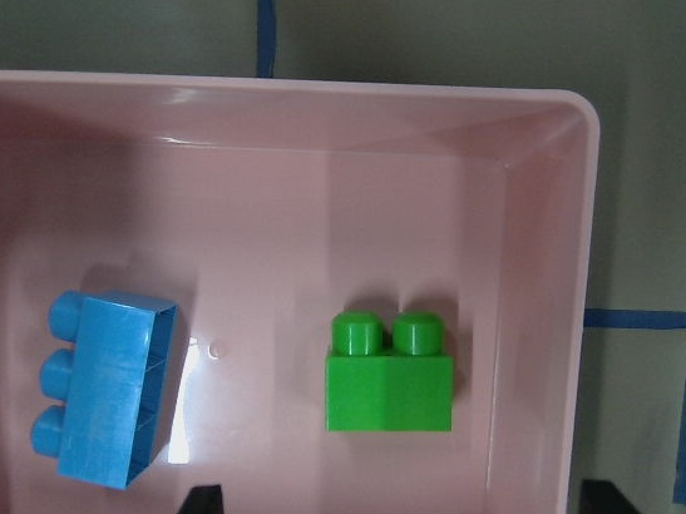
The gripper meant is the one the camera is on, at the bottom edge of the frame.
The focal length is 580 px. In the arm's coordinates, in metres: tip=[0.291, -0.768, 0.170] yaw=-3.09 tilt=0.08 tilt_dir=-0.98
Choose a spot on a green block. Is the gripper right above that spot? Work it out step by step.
Green block: pixel (395, 389)
Going straight down, the gripper lands at: (391, 398)
Offset right in the image ≈ 0.002 m
Offset up in the image ≈ 0.004 m
Image right, in the arm's axes = (cos(yaw), sin(yaw)) = (cos(-3.09), sin(-3.09)) = (-0.999, -0.052)
Image up, in the arm's axes = (-sin(yaw), cos(yaw)) = (0.052, -0.999)
Move = offset right · image right + offset up · image up = 0.002 · (-0.999, -0.052) + 0.004 · (0.052, -0.999) = (-0.002, -0.004) m
Goal = tip + move = (0.291, -0.768) + (-0.002, -0.004) = (0.289, -0.772) m
Length of the move = √((-0.002)² + (-0.004)²) = 0.004 m
Lined up (within 0.02 m)? 0.004 < 0.02, so yes
